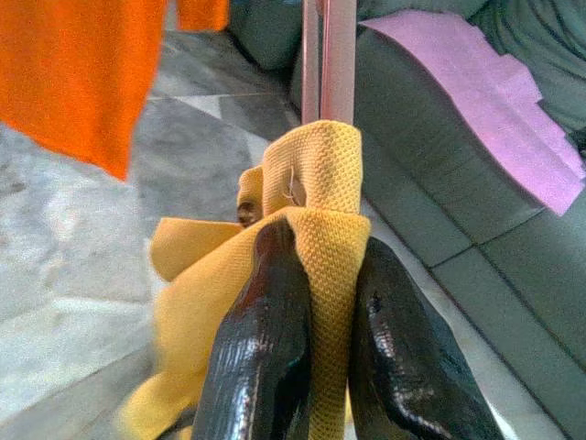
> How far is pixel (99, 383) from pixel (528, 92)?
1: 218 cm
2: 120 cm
2: 120 cm
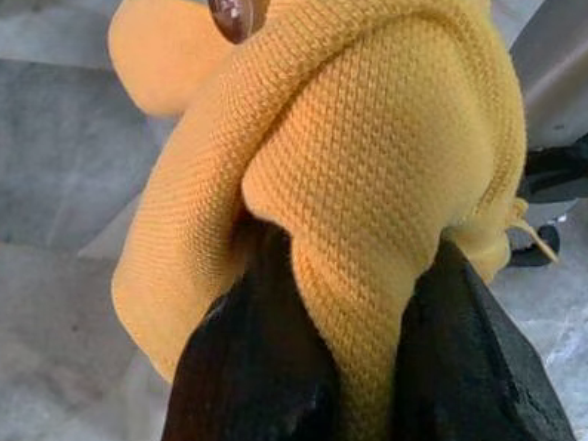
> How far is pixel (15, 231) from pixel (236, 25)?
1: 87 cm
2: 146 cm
1: 87 cm
